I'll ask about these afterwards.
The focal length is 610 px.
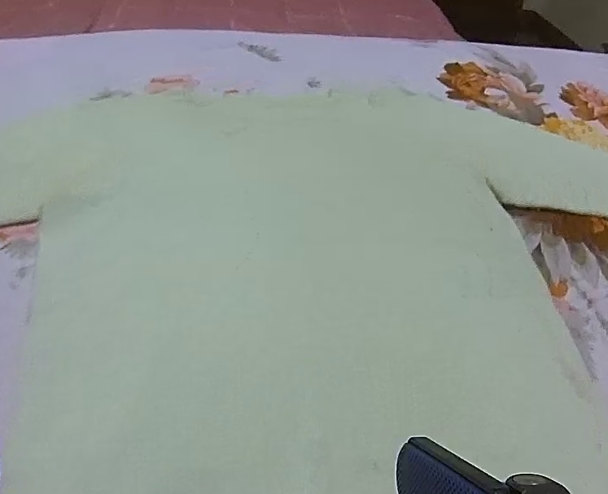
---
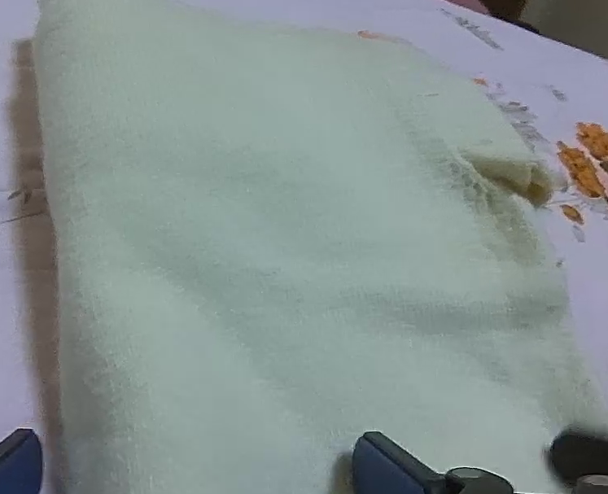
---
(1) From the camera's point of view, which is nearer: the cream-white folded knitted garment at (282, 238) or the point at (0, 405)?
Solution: point at (0, 405)
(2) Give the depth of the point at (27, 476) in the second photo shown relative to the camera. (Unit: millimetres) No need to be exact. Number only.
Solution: 119
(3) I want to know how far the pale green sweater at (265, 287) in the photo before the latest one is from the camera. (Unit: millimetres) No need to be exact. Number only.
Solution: 403
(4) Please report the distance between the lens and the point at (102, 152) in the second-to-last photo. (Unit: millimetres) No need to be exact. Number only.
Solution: 497
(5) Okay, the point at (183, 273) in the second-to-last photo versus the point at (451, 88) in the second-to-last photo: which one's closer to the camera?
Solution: point at (183, 273) in the second-to-last photo
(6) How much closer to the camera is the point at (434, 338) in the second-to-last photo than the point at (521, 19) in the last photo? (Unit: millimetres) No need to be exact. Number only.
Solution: 2963
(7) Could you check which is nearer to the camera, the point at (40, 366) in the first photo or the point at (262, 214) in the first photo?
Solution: point at (40, 366) in the first photo
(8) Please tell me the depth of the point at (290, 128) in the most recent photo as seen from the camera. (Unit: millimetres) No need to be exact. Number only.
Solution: 201
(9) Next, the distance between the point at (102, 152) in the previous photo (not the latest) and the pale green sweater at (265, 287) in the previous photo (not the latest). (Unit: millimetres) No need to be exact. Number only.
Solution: 204
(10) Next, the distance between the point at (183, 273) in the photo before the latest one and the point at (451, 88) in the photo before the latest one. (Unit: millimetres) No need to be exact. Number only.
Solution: 413
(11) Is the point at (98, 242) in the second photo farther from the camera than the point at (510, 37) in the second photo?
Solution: no
